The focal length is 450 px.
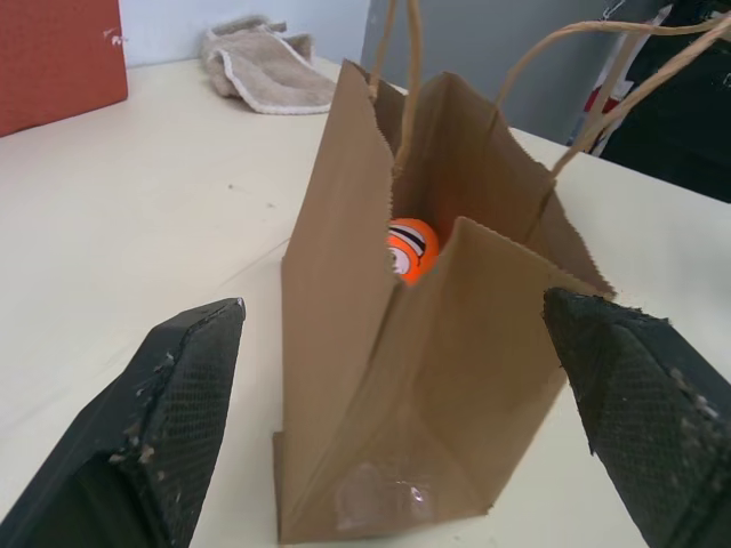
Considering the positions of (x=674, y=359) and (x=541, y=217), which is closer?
(x=674, y=359)

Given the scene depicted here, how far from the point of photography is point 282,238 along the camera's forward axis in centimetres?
35.6

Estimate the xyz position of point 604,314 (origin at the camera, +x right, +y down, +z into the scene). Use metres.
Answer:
(0.043, 0.007, 0.081)

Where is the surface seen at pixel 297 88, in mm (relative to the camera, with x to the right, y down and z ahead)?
(-90, -245, 596)

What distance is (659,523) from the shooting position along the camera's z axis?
0.07 m

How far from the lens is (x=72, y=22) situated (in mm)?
408

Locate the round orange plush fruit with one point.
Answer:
(409, 248)

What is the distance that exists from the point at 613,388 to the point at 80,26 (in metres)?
0.52

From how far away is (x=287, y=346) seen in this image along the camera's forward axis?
0.26 metres

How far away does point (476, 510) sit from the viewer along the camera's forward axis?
212 millimetres

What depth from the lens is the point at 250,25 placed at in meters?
0.67

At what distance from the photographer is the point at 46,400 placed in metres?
0.22

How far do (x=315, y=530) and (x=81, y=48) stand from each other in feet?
1.54

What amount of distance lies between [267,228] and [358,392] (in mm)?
250

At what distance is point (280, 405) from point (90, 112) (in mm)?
405

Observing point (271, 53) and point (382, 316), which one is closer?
point (382, 316)

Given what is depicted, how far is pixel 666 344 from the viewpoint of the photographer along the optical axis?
0.227 feet

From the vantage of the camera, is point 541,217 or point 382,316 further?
point 541,217
